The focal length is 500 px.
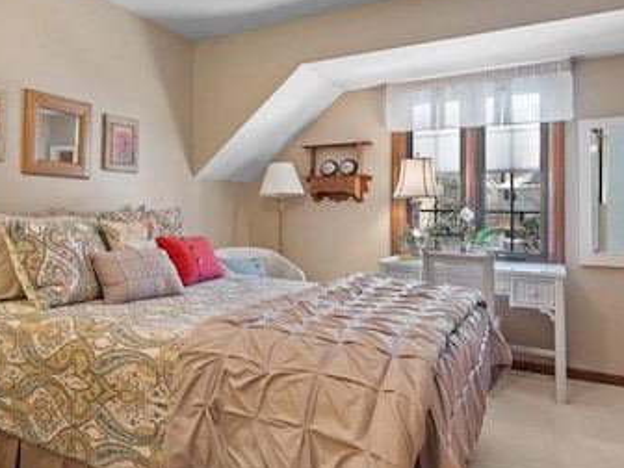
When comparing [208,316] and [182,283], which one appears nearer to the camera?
[208,316]

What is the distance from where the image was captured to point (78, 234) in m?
2.31

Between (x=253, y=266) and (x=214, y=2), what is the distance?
189 cm

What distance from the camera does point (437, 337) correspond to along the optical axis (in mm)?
1663

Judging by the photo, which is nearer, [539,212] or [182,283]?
[182,283]

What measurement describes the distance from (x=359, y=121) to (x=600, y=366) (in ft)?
8.30

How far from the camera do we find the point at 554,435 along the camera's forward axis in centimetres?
301

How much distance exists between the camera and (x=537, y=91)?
3923 mm

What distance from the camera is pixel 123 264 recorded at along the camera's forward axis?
2226 millimetres

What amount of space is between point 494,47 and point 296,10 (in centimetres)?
133

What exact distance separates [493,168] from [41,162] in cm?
334

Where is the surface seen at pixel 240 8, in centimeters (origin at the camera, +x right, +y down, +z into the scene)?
(-52, -159, 341)

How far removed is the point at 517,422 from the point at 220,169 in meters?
2.83

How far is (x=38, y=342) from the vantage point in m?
1.76

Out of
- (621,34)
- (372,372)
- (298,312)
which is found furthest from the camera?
(621,34)

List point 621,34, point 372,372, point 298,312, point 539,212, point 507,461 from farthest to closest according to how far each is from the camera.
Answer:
point 539,212 > point 621,34 > point 507,461 > point 298,312 > point 372,372

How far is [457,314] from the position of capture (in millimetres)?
2082

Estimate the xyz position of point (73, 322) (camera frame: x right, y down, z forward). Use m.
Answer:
(-0.92, 0.34, 1.76)

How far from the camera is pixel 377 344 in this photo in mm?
1466

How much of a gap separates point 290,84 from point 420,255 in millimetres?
1632

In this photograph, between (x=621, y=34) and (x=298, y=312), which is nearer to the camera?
(x=298, y=312)

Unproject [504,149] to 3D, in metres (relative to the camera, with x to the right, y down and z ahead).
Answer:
(1.41, -0.66, 4.19)

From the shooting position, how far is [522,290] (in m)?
3.63
